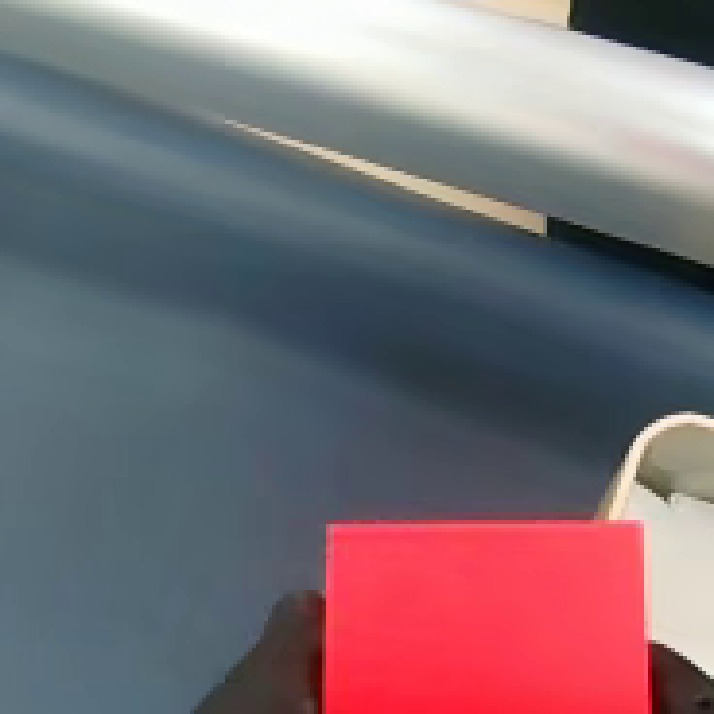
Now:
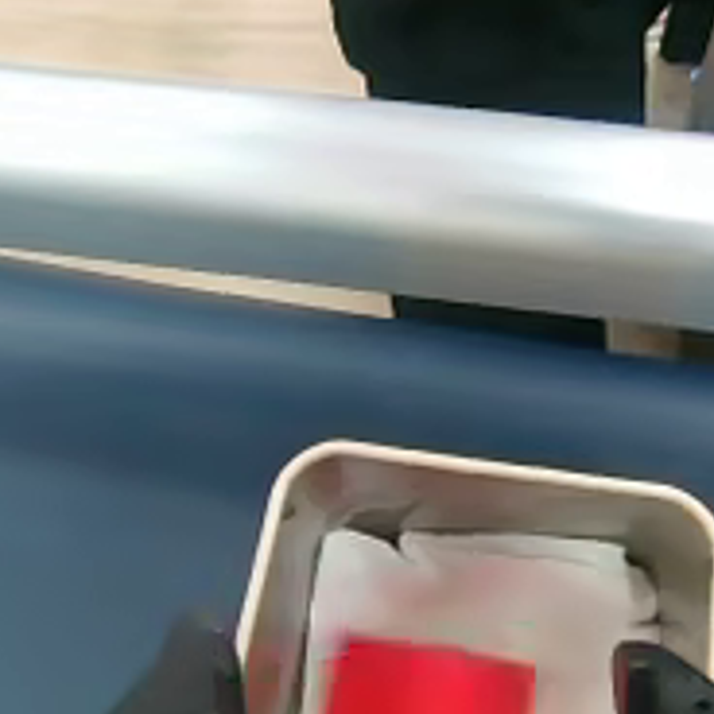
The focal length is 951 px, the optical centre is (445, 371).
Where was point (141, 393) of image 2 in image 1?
[408, 307]
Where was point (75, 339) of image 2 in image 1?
[351, 243]
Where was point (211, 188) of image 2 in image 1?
[593, 146]
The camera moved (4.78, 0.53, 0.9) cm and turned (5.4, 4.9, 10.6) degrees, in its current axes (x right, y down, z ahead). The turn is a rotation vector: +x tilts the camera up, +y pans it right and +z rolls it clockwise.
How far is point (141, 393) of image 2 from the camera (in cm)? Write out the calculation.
Same point in image 1: (408, 307)
Lens distortion: small
With the camera's turn undone = (408, 307) rotated by (-5.4, -4.9, -10.6) degrees = (324, 412)
Parallax in x = 324 - 141 = 183 px
Pixels from centre = 324 - 445 = -121 px
Depth = (focal length · move right - pixels from centre · move ahead) / parallax = (951 · 4.78 - (-121) · 0.9) / 183 = (4545.78 - (-108.9)) / 183 = 4654.68 / 183 = 25.4 cm
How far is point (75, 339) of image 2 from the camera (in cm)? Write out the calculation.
Same point in image 1: (351, 243)
Lens distortion: small
With the camera's turn undone = (351, 243) rotated by (-5.4, -4.9, -10.6) degrees = (255, 359)
Parallax in x = 255 - 75 = 180 px
Pixels from centre = 255 - 445 = -190 px
Depth = (focal length · move right - pixels from centre · move ahead) / parallax = (951 · 4.78 - (-190) · 0.9) / 180 = (4545.78 - (-171)) / 180 = 4716.78 / 180 = 26.2 cm
